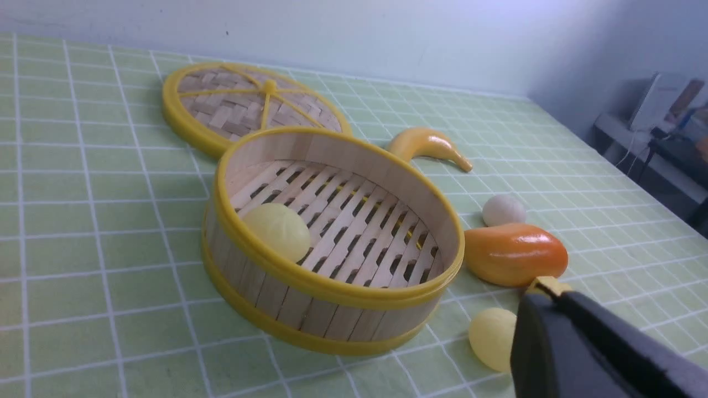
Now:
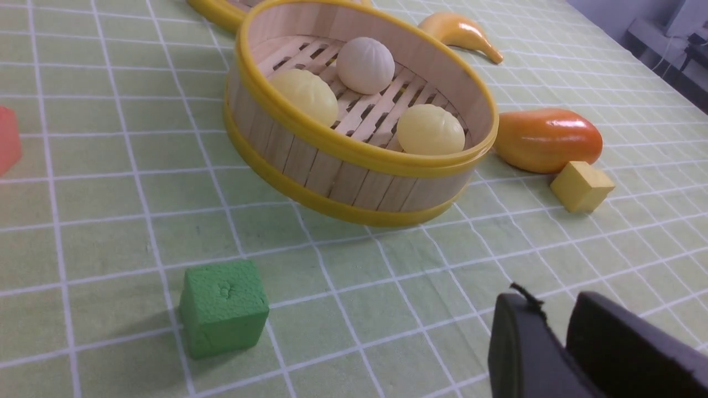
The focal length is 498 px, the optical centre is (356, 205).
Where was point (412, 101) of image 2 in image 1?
[384, 221]
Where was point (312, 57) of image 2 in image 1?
[288, 182]
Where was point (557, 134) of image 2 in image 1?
[523, 249]
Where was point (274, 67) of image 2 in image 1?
[251, 195]
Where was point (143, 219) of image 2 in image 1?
[115, 365]
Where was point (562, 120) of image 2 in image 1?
[527, 236]
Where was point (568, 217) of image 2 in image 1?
hidden
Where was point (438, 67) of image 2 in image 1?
[408, 188]
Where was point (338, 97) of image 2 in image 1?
[312, 223]
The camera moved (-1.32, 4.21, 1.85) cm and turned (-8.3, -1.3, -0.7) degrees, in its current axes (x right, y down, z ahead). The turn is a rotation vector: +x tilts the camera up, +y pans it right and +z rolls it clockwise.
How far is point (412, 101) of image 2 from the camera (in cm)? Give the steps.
In image 1: (384, 221)
Lens distortion: small
Without the rotation = (384, 221) rotated by (8.3, 1.3, 0.7) degrees = (396, 149)
Parallax in y = 149 - 101 = 48 px
Pixels from centre = 149 - 205 = -56 px
Depth = (focal length * move down - pixels from centre * move ahead) / parallax = (498 * 4.21 - (-56) * 1.85) / 48 = (2096.58 - (-103.6)) / 48 = 2200.18 / 48 = 45.8 cm
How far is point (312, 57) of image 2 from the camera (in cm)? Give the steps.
In image 1: (288, 182)
Lens distortion: small
Without the rotation = (288, 182) rotated by (8.3, 1.3, 0.7) degrees = (299, 108)
Parallax in y = 108 - 57 = 51 px
Pixels from centre = 108 - 205 = -97 px
Depth = (focal length * move down - pixels from centre * move ahead) / parallax = (498 * 4.21 - (-97) * 1.85) / 51 = (2096.58 - (-179.45)) / 51 = 2276.03 / 51 = 44.6 cm
